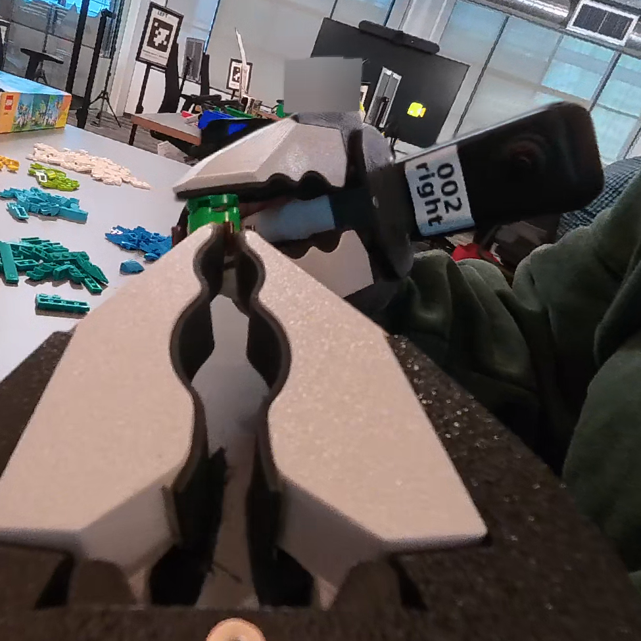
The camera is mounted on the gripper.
Roughly how much farther back than the point at x=413, y=445 is the point at x=636, y=271?
1: 21.2 cm
2: 13.7 cm
-> 1
Is it the point at x=590, y=476 or the point at x=528, y=357 that's farther from the camera?
1: the point at x=528, y=357
2: the point at x=590, y=476
-> 1
How far away does the point at x=213, y=279 sit from the point where this was shot?
1: 26.2 cm
2: 17.6 cm
3: 11.8 cm
-> 3
In this picture, how far from the camera is the point at x=235, y=463?
1: 12.1 cm
2: 25.1 cm
-> 2
Give the depth of the point at x=102, y=298 relative to the camera.
1: 20.5 cm
2: 34.6 cm
-> 2
